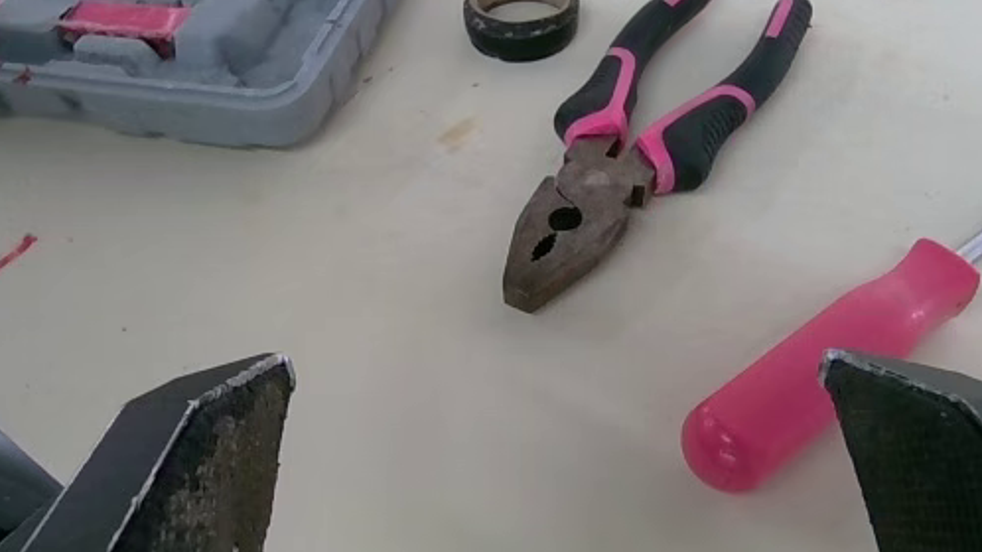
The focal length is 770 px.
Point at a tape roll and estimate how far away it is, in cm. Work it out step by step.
Position in the image: (529, 40)
Opposite edges: (464, 14), (578, 14)
Size in pixels = 578 - 464 = 114 px
Actual size ≈ 4.1 cm
Depth = focal length * actual size / size in pixels = 770 * 4.1 / 114 = 27.7 cm
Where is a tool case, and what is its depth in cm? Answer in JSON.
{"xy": [204, 0], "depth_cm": 27.9}
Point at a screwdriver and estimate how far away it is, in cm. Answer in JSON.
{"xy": [770, 411], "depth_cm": 16.6}
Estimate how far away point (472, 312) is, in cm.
20.6
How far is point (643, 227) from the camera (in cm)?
21.5
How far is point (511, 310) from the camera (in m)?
0.205
